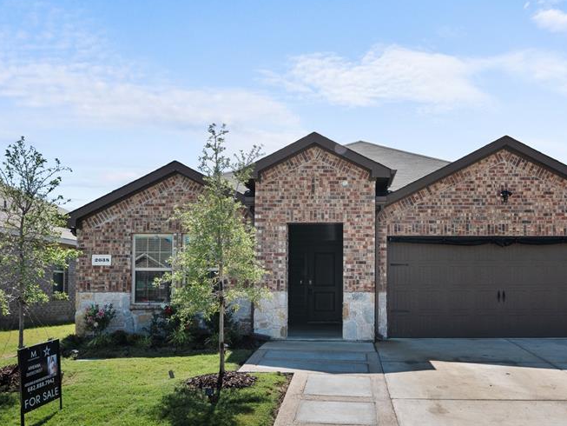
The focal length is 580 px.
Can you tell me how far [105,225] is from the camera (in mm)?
14651

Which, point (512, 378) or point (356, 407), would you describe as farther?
point (512, 378)

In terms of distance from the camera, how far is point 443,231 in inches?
540

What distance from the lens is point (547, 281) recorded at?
44.7 feet

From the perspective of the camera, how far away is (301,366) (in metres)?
10.4

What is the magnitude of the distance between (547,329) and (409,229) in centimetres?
419

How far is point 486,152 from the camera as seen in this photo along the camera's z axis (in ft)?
44.6

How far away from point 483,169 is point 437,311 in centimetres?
365

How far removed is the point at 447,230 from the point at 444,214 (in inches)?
16.2

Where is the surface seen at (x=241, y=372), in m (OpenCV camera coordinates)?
(-0.68, 2.64, 9.59)

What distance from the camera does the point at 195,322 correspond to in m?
13.7

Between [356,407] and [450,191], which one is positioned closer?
[356,407]

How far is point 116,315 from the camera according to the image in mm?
14335

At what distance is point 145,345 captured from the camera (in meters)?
12.8

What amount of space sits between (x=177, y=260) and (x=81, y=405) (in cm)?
262

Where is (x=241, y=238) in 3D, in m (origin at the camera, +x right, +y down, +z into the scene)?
(-0.63, 0.40, 9.04)

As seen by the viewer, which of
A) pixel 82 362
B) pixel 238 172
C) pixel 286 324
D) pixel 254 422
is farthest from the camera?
pixel 286 324

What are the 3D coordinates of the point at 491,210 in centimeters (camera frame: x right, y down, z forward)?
(508, -5, 1367)

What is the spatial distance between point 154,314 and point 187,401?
6334 millimetres

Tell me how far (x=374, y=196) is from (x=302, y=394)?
19.8 feet

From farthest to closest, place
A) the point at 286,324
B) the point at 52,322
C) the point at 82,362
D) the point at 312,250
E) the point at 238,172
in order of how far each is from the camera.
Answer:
the point at 52,322, the point at 312,250, the point at 286,324, the point at 82,362, the point at 238,172

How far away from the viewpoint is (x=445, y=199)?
1379 cm
